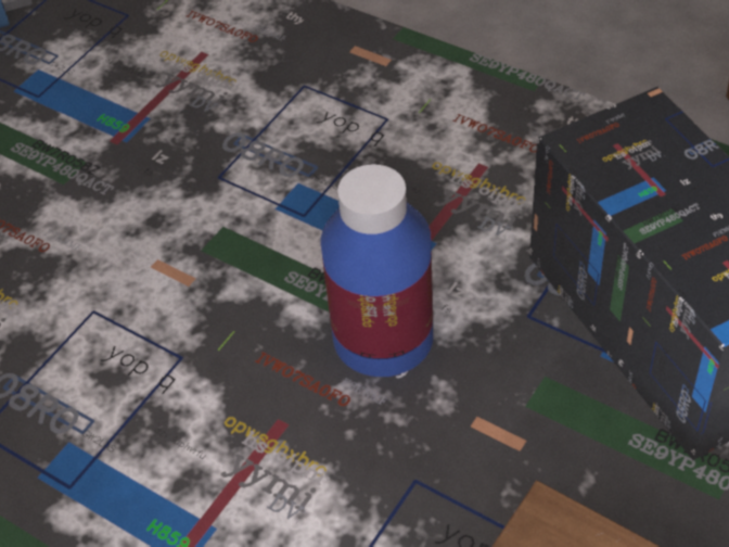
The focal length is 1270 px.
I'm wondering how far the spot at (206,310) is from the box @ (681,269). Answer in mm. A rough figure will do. 248mm
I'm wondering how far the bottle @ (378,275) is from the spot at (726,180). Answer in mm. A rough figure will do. 164mm
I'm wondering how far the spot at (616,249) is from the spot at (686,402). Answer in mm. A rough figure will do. 75mm
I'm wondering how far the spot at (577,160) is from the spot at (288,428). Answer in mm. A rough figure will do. 188mm
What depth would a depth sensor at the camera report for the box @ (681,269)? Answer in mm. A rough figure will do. 548mm
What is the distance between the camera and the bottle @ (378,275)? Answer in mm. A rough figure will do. 571mm
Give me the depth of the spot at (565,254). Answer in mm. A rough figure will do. 628mm
